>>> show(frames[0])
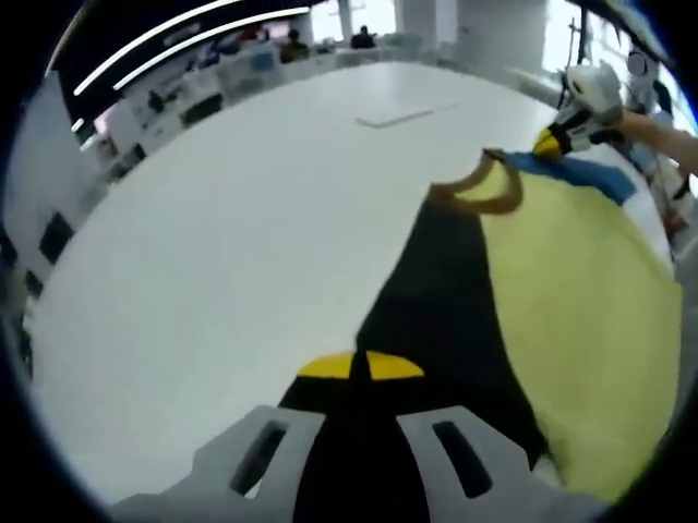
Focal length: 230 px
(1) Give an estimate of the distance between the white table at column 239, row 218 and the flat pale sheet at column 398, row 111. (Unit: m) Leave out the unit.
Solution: 0.317
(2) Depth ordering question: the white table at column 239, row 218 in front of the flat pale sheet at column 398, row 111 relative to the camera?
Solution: Yes.
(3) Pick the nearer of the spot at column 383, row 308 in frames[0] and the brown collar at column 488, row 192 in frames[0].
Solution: spot at column 383, row 308 in frames[0]
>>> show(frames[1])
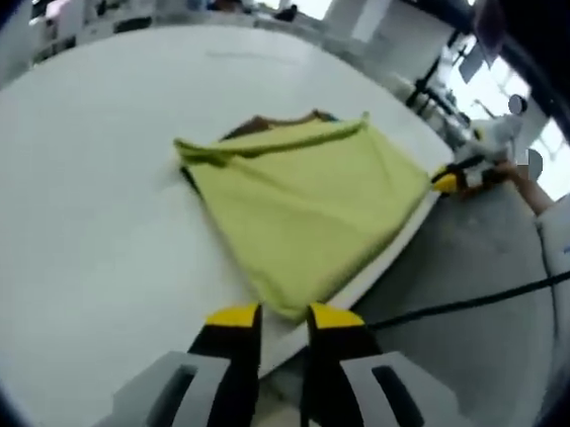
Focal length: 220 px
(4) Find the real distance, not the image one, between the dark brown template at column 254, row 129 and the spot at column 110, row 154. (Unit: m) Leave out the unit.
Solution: 0.173
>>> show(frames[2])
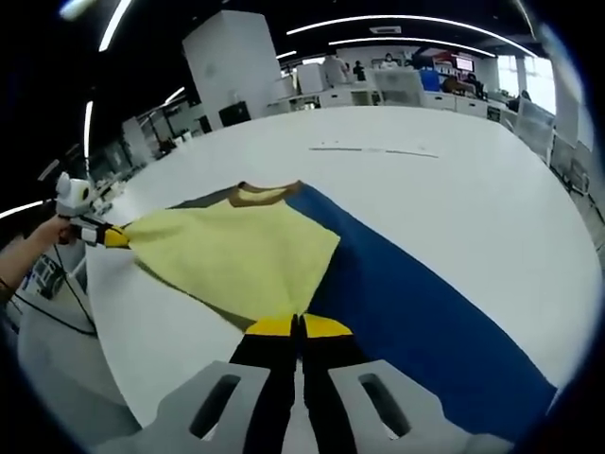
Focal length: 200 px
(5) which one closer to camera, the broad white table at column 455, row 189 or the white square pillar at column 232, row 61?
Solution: broad white table
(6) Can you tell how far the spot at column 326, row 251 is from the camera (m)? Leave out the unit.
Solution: 0.178
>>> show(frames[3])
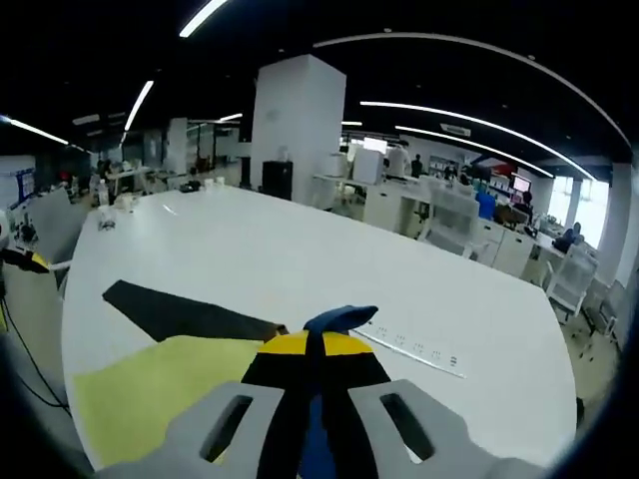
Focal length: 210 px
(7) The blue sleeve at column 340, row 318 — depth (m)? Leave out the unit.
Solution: 0.127
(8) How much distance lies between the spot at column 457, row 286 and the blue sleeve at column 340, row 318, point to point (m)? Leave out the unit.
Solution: 0.587
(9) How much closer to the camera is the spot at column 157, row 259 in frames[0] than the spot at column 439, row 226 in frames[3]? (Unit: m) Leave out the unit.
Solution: 1.373
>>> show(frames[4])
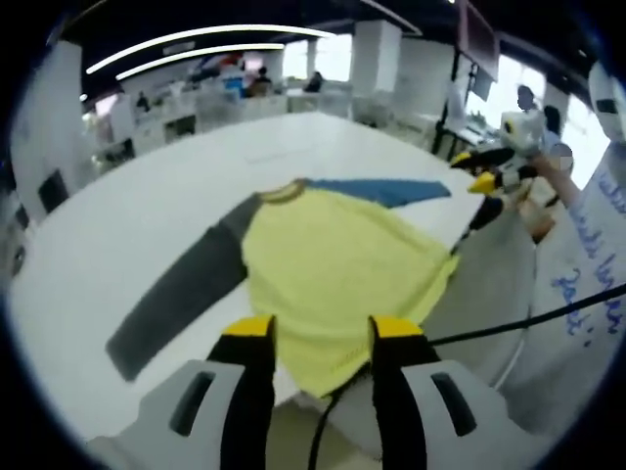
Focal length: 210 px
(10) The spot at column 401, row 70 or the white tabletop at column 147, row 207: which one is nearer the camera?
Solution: white tabletop at column 147, row 207
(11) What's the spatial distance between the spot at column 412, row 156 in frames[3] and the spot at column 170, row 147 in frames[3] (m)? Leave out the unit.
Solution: 7.528
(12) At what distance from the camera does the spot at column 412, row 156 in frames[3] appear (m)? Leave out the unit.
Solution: 5.872
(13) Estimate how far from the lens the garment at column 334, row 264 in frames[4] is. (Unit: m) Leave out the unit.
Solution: 0.337
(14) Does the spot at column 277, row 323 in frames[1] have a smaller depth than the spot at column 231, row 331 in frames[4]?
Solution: No.
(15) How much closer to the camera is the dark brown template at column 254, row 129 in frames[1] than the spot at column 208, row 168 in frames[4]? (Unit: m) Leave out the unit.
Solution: 0.331
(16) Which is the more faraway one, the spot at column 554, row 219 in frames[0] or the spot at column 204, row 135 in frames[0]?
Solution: spot at column 204, row 135 in frames[0]
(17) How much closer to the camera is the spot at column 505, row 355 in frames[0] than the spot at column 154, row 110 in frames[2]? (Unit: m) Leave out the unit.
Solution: 4.005
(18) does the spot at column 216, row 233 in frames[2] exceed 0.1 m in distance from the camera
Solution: Yes.
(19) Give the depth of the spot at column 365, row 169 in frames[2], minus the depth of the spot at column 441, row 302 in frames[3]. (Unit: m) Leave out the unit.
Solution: -0.146
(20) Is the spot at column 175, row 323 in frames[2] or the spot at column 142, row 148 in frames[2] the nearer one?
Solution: spot at column 175, row 323 in frames[2]
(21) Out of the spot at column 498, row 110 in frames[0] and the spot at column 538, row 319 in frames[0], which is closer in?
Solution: spot at column 538, row 319 in frames[0]
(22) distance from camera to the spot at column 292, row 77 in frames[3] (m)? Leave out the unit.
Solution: 2.290
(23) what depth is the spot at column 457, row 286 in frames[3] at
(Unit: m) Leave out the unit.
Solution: 0.531
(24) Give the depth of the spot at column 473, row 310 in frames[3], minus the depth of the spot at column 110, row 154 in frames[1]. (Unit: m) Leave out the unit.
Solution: 0.261
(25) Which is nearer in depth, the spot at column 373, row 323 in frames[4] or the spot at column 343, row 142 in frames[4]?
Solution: spot at column 373, row 323 in frames[4]
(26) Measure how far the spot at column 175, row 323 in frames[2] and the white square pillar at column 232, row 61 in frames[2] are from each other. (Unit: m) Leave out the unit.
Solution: 3.269
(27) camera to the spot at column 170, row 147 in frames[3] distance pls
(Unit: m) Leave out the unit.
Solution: 4.737
